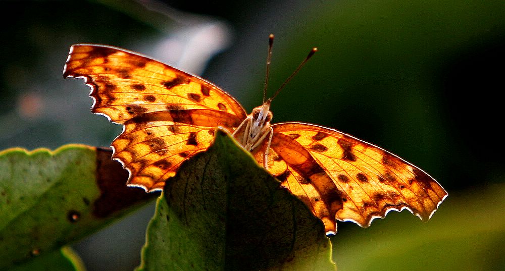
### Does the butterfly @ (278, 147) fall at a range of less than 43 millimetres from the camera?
no

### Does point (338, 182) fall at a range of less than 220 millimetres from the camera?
yes

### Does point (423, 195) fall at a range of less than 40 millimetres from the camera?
no

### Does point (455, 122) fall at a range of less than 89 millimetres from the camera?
no

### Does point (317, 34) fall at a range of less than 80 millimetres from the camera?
no

